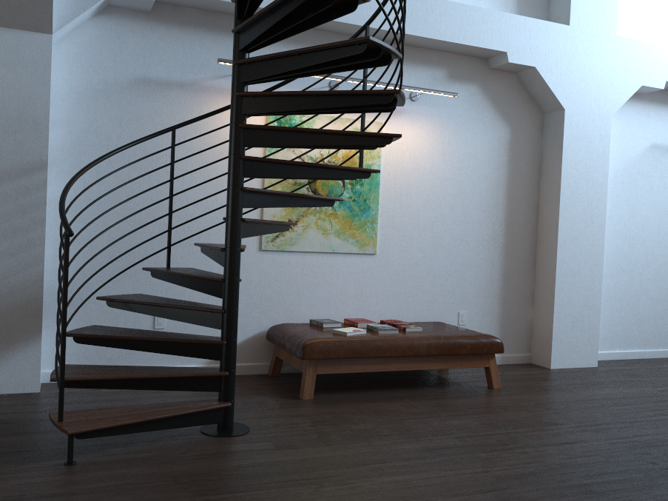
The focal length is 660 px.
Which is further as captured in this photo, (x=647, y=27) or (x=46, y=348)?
(x=647, y=27)

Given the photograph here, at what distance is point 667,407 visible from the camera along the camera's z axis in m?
5.13

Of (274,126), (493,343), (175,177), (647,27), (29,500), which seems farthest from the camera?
(647,27)

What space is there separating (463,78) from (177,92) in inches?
107

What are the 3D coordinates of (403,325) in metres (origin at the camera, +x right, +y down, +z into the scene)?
(0.59, 0.63, 5.56)

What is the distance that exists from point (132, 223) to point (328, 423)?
2243 millimetres

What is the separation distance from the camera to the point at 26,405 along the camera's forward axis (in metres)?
4.34

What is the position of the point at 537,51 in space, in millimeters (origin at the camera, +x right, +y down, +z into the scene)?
(1932, -1890, 6245)

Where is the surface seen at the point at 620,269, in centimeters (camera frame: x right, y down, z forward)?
(311, 20, 716)

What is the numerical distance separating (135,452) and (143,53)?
10.2 feet

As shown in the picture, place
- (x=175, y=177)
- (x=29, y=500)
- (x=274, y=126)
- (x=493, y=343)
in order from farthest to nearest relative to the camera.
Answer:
(x=493, y=343) > (x=175, y=177) > (x=274, y=126) > (x=29, y=500)

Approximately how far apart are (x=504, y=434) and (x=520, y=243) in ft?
9.35

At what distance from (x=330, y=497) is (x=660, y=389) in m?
3.95

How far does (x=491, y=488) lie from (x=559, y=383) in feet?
9.22

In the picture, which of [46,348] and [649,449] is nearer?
[649,449]

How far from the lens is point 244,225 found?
406 centimetres

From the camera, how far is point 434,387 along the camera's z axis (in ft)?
17.8

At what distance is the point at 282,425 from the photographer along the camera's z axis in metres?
4.15

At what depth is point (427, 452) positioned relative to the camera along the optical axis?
12.4 feet

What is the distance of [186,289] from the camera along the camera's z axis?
535cm

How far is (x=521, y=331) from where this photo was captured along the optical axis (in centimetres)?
668

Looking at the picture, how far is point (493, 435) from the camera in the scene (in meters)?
4.17

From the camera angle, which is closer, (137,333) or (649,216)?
(137,333)
